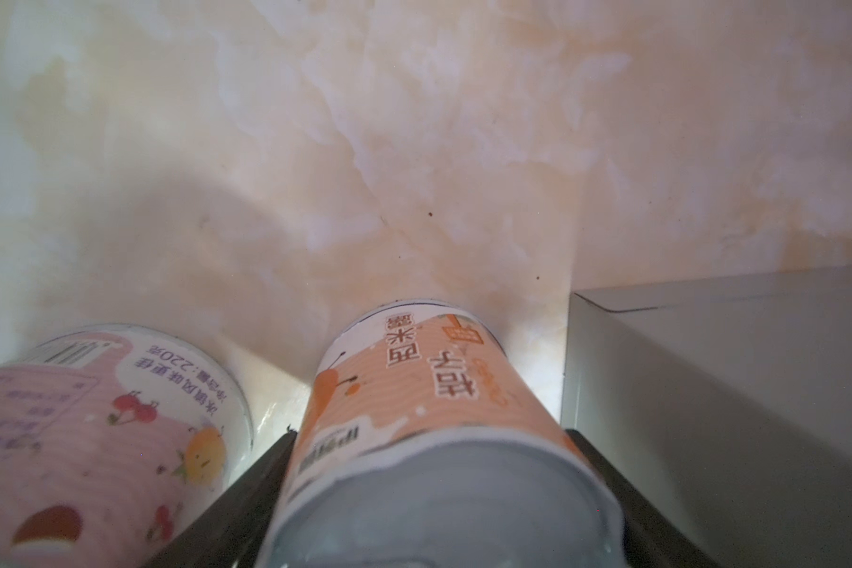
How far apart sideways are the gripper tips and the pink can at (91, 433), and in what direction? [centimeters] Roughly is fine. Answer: 7 cm left or so.
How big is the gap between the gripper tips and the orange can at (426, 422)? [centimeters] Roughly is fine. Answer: I'd put it at 4 cm.
